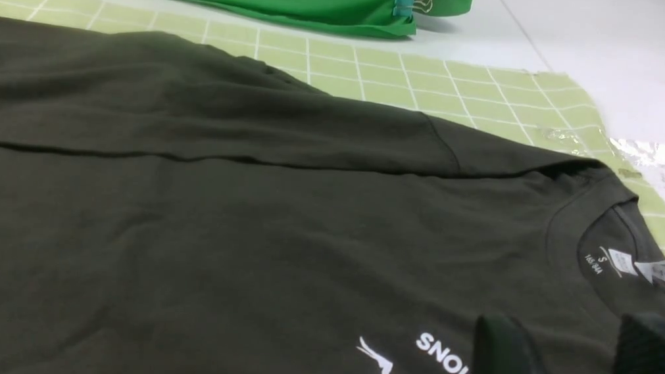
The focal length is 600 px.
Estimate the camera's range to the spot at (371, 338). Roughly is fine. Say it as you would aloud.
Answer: Thirty centimetres
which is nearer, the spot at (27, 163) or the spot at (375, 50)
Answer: The spot at (27, 163)
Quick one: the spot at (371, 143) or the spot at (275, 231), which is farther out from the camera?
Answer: The spot at (371, 143)
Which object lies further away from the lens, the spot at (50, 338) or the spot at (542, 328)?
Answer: The spot at (542, 328)
